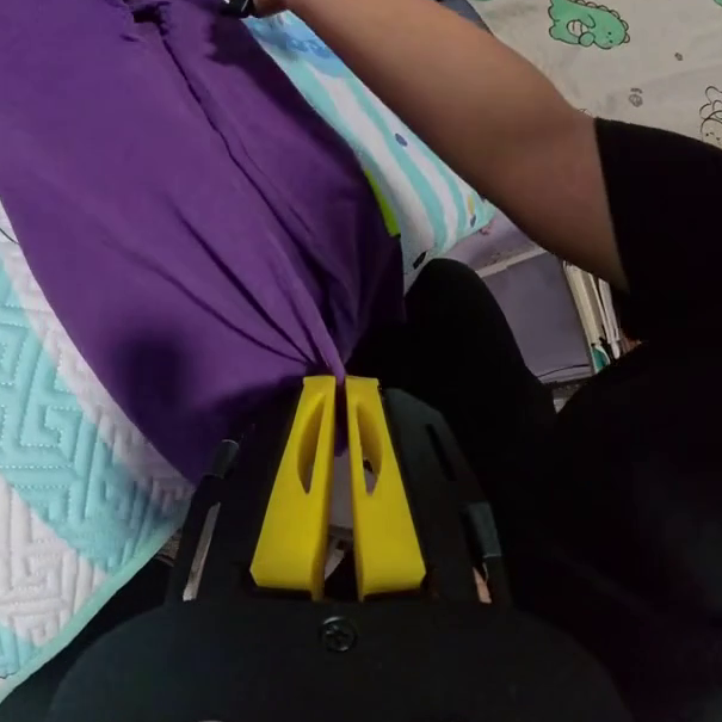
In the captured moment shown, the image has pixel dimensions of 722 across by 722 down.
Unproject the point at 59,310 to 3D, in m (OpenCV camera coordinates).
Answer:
(-0.138, -0.025, 0.115)

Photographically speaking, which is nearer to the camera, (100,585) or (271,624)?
(271,624)

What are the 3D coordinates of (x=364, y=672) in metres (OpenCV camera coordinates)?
(0.001, 0.048, 0.038)

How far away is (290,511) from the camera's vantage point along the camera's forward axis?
7.3 centimetres

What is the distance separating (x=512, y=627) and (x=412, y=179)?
1.660ft

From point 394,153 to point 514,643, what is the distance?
521 mm

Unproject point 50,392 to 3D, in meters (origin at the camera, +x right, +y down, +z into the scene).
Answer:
(-0.138, 0.012, 0.110)

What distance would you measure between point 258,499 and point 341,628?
0.126 feet

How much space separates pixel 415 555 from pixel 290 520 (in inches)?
1.16

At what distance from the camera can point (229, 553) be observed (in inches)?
2.43

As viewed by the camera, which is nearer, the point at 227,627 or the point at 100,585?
the point at 227,627

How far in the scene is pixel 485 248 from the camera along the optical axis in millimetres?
1010

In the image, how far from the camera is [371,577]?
0.196 ft

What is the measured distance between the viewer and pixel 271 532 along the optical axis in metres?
0.07

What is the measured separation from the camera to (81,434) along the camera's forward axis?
0.12 metres

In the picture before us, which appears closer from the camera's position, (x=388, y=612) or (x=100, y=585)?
(x=388, y=612)

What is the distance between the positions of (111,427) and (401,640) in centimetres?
15.5

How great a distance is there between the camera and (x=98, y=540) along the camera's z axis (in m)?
0.12

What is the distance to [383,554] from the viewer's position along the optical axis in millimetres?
64

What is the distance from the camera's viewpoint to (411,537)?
0.07 metres
